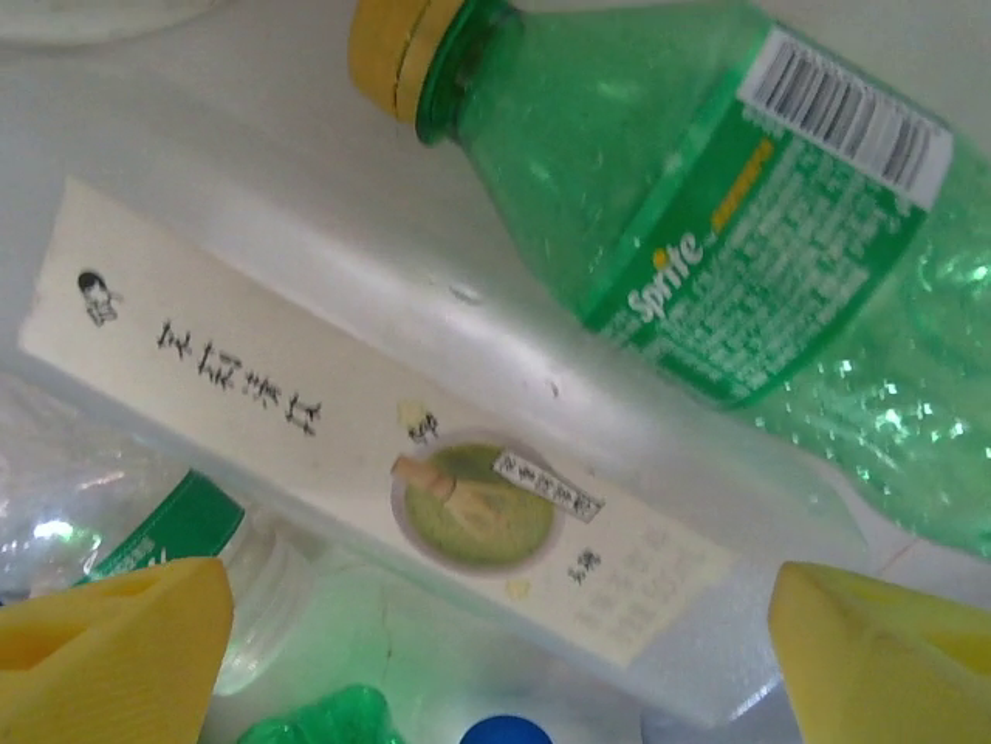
[request] If this image were projected onto a thin translucent screen, which side of the green Sprite bottle seen at (697,233) would the white-labelled bottle seen at (372,450) seem to be on, right or left, to someone standing behind the screen?
[A] right [B] left
[reply] A
[request] If you number the objects in this photo along a horizontal line so that the white-labelled bottle seen at (372,450) gets a smaller number than the green Sprite bottle seen at (697,233), do you start counting from the left or right?
[A] right [B] left
[reply] B
